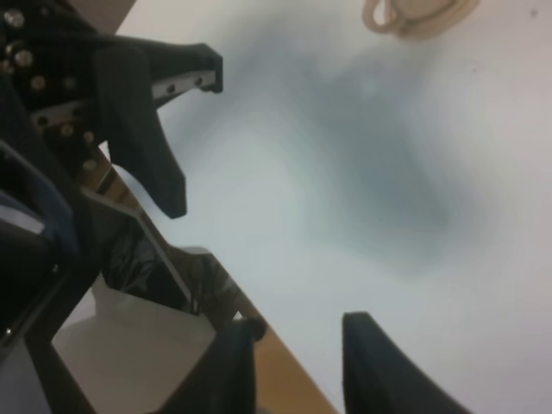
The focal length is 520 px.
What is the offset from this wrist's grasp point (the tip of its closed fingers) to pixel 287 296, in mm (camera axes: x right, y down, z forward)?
(4, 32, 249)

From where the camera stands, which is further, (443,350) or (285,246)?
(285,246)

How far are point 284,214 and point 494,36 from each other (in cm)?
18.4

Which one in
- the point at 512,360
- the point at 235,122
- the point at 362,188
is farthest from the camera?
the point at 235,122

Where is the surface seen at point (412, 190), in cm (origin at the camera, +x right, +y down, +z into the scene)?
(8.5, -1.1, 33.3)

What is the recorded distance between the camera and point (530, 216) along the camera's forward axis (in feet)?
0.934

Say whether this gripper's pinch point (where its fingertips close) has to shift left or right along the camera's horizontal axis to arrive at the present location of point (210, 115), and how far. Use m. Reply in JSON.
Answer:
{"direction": "left", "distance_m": 0.067}

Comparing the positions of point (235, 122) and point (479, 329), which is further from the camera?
point (235, 122)

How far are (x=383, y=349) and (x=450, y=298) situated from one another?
0.713 feet

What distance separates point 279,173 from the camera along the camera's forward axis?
0.414 m

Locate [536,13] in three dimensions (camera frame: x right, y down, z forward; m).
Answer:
(0.156, -0.117, 0.319)

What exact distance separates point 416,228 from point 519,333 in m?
0.083

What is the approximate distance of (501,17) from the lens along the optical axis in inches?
13.11

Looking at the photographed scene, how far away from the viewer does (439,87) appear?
346 mm

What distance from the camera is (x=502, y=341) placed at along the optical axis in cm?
27.5

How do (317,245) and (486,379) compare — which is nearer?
(486,379)

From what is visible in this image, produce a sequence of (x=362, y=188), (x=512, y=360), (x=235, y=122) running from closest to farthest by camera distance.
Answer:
(x=512, y=360), (x=362, y=188), (x=235, y=122)

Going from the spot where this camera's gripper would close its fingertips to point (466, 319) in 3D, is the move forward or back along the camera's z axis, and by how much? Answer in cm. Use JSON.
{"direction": "forward", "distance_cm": 16.9}

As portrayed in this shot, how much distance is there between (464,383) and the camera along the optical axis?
0.280 m

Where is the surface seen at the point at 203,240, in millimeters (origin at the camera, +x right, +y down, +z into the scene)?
(-64, 28, 448)

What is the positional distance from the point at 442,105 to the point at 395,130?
34mm

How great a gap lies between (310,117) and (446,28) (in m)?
0.115

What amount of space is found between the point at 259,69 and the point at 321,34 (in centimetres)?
6.8

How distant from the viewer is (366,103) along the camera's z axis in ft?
1.249

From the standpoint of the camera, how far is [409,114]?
35.4 centimetres

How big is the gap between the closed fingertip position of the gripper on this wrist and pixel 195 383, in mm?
35

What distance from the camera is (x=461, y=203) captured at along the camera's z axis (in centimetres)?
31.1
